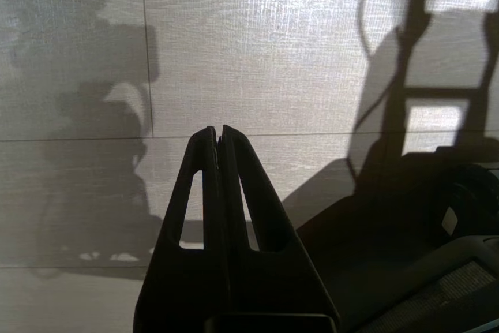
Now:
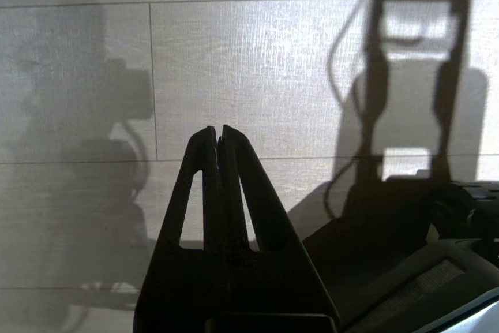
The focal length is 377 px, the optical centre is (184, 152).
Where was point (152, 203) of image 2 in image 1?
[150, 182]
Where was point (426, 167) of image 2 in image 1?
[447, 143]
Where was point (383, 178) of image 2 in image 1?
[399, 156]
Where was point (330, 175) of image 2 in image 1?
[342, 152]
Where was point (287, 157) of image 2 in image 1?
[295, 134]
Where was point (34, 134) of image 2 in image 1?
[17, 109]
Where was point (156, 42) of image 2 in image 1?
[149, 5]
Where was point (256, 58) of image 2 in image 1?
[264, 23]
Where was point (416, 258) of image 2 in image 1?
[439, 256]
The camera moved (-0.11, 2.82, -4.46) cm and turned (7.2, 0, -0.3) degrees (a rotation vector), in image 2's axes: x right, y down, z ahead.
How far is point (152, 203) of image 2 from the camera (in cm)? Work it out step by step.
In image 1: (150, 182)
Lens distortion: small
Corrected for the turn = (150, 182) rotated by (-7.2, 0, 0.3) degrees = (149, 230)
Disparity in y = 230 − 203 = 27 px
Pixels from centre = 230 − 152 = 78 px
Depth = (focal length × move down − pixels from centre × move ahead) ÷ disparity = (377 × 2.82 − 78 × (-4.46)) ÷ 27 = (1063.14 − (-347.88)) ÷ 27 = 1411.02 ÷ 27 = 52.3 cm
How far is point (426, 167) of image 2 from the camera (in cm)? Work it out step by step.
In image 1: (447, 143)
Lens distortion: small
Corrected for the turn = (447, 143) rotated by (-7.2, 0, 0.3) degrees = (448, 192)
Disparity in y = 192 − 167 = 25 px
Pixels from centre = 192 − 152 = 40 px
Depth = (focal length × move down − pixels from centre × move ahead) ÷ disparity = (377 × 2.82 − 40 × (-4.46)) ÷ 25 = (1063.14 − (-178.4)) ÷ 25 = 1241.54 ÷ 25 = 49.7 cm
